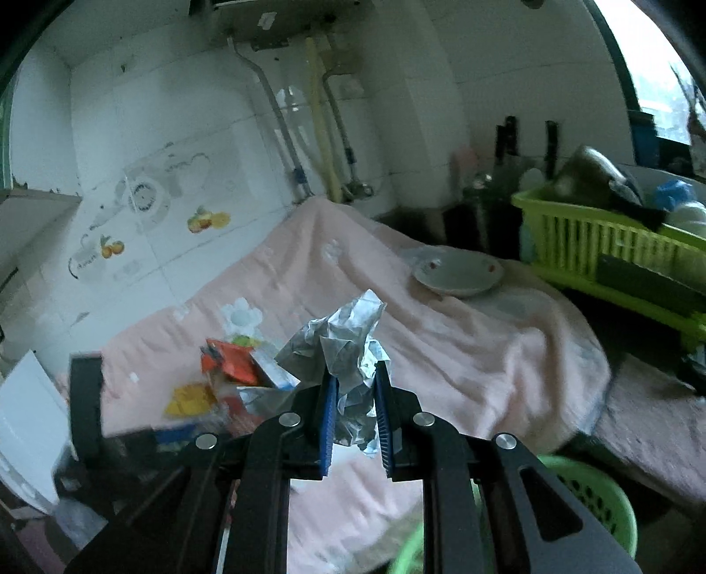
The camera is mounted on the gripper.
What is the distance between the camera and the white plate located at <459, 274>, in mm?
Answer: 528 mm.
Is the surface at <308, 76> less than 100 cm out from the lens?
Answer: yes
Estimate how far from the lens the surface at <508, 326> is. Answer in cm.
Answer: Close to 35.5 cm.
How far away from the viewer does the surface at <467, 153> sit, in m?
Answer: 0.638 m, roughly.
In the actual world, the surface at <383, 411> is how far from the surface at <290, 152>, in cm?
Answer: Roughly 63.5 cm.
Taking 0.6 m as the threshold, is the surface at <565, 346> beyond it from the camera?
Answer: no
